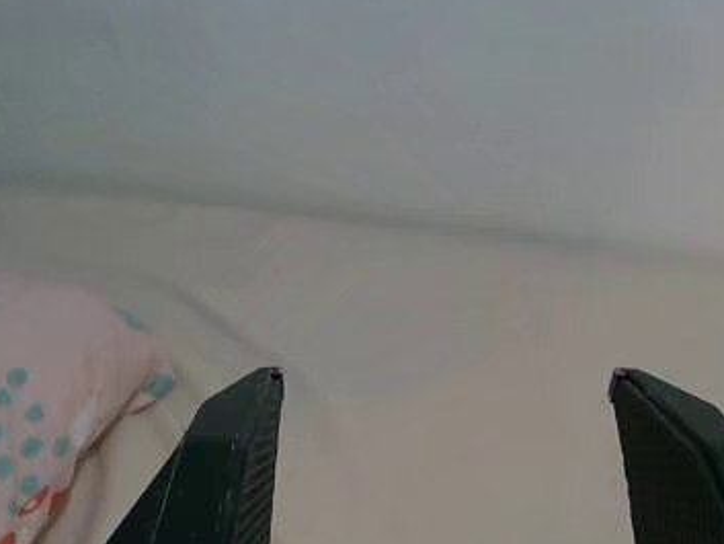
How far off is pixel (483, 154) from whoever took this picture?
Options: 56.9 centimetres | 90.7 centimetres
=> 90.7 centimetres
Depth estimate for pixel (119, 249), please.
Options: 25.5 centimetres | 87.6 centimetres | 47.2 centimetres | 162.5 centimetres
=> 87.6 centimetres
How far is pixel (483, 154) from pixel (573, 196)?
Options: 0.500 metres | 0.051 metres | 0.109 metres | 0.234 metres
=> 0.109 metres
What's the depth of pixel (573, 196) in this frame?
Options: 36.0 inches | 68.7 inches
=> 36.0 inches
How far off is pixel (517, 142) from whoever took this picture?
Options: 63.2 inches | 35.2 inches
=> 35.2 inches
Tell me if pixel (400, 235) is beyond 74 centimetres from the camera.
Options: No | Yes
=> Yes
